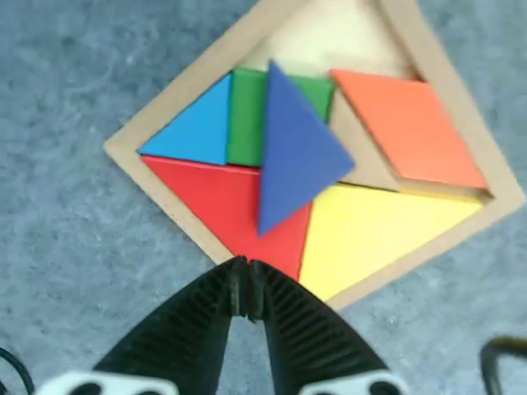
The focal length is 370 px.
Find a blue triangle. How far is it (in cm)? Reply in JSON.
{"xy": [306, 160], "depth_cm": 13.7}
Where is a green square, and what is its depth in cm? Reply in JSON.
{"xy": [249, 82], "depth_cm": 13.1}
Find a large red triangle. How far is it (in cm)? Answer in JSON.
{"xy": [220, 193], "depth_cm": 14.9}
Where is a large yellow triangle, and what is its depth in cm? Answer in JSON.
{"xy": [363, 228], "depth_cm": 15.3}
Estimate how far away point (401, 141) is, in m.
0.140
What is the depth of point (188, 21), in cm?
13.3
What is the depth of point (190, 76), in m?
0.133
